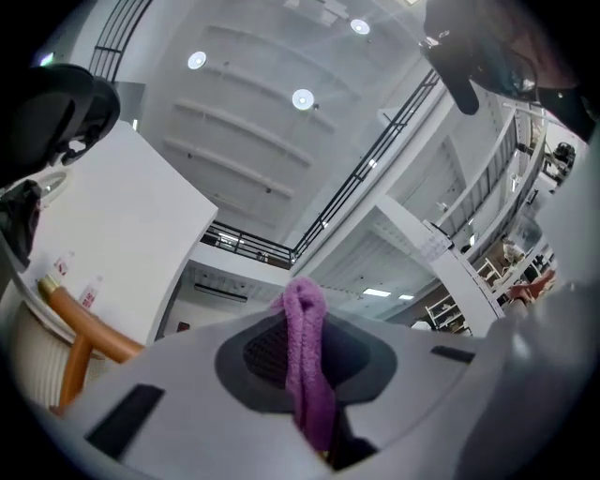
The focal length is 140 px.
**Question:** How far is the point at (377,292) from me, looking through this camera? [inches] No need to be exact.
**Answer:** 129

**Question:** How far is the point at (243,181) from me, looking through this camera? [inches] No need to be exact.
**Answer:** 182

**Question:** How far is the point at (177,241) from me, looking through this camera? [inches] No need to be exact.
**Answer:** 30

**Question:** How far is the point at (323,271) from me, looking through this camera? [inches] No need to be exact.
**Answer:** 115

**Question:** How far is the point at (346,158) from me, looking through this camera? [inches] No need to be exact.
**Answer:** 147

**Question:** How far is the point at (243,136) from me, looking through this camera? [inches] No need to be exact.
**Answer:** 145

